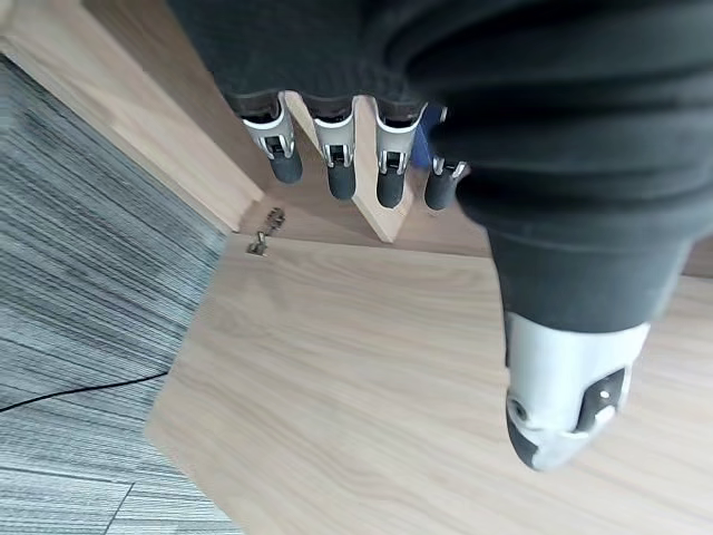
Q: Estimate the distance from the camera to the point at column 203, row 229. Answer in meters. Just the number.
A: 0.726
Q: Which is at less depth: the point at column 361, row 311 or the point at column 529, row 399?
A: point at column 529, row 399
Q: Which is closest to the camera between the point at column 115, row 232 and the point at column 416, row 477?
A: point at column 416, row 477
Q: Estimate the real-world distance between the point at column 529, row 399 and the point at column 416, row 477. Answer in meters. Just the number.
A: 0.360
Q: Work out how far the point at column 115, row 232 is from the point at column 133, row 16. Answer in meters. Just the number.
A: 0.333
